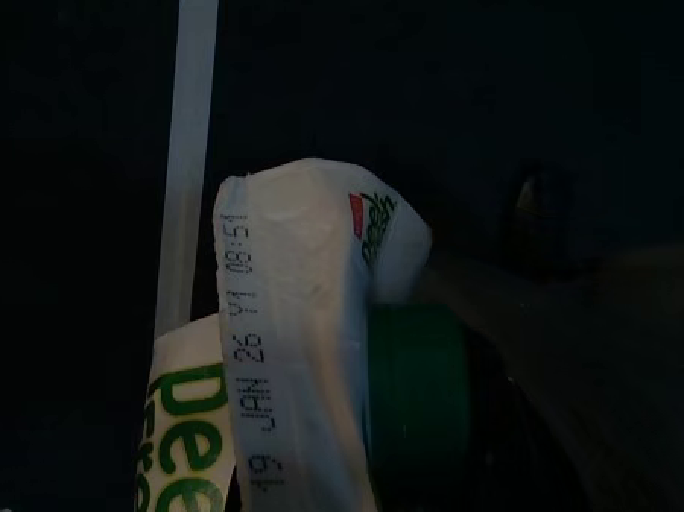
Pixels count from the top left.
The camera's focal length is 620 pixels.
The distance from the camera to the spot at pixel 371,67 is 23.7 inches.
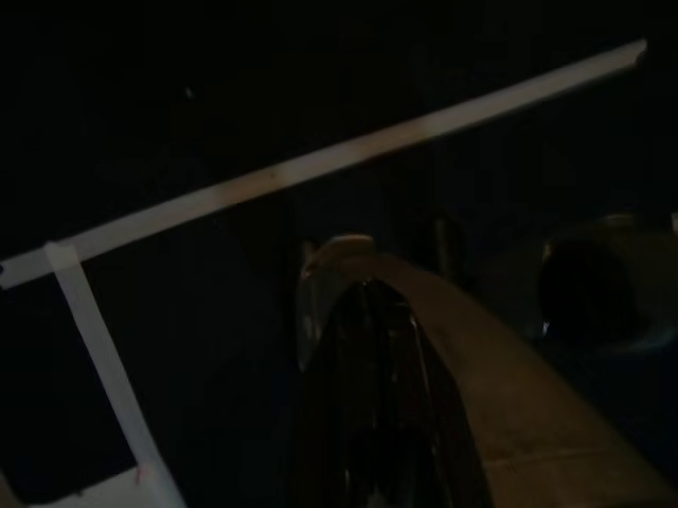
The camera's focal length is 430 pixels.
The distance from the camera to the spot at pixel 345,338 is 3.4 inches.
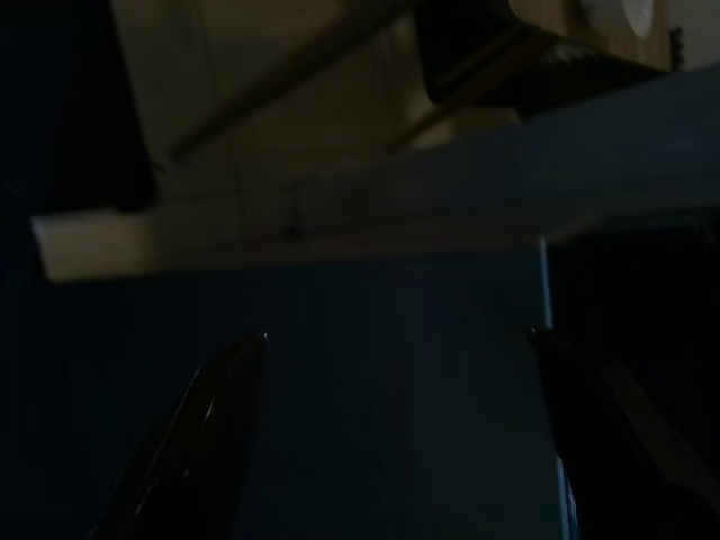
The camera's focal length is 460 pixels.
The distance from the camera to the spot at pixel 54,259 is 30.6 inches.
